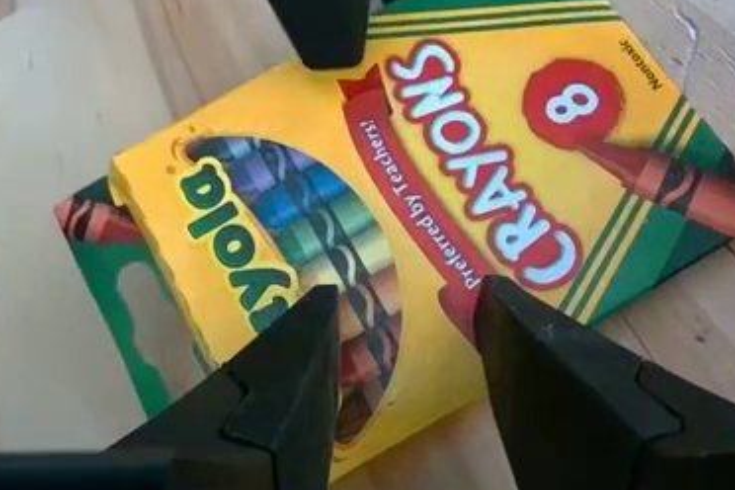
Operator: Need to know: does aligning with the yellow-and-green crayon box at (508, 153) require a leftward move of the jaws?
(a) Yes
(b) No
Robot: (b)
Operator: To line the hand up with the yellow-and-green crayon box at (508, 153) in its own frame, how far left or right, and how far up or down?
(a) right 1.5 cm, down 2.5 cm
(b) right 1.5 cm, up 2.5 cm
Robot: (b)
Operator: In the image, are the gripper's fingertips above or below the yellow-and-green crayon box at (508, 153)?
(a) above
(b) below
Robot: (b)
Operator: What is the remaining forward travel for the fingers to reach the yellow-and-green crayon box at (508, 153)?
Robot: 1.4 cm
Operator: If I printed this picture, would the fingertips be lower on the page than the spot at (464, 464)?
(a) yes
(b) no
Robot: (b)
